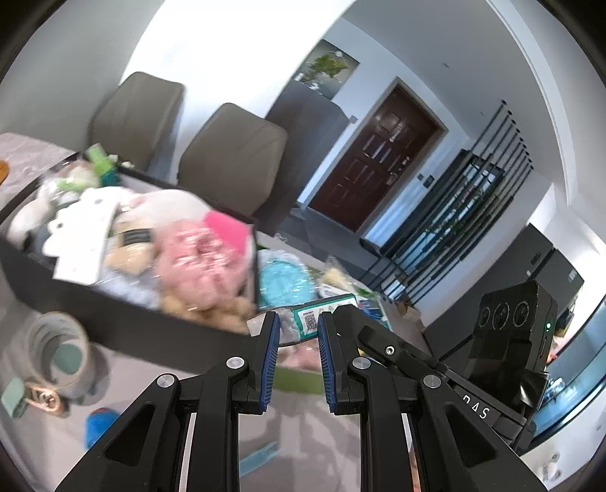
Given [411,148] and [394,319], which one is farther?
[411,148]

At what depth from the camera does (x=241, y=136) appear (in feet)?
3.198

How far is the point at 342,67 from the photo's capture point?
36.97 inches

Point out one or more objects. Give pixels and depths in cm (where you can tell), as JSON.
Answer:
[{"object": "clear tape roll", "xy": [57, 352]}, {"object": "black bin", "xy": [114, 322], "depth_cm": 16.6}, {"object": "peach ring", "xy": [55, 404]}]

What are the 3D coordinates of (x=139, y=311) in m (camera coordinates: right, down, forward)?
(-0.130, 0.042, 0.158)

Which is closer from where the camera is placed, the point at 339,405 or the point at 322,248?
the point at 339,405

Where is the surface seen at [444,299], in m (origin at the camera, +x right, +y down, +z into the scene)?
(1.600, 0.428, 2.186)

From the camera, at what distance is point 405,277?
90.49 inches

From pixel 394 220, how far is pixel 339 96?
1.870 meters

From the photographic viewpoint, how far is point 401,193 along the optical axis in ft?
9.533

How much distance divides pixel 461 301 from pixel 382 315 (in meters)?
2.227

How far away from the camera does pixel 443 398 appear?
0.055 m

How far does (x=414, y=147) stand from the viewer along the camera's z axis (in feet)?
8.509

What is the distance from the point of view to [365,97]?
205.3 centimetres

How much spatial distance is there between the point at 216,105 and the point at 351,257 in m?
2.146

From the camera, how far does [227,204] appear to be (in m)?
1.106

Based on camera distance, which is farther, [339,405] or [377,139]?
[377,139]

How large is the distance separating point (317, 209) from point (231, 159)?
2154 mm
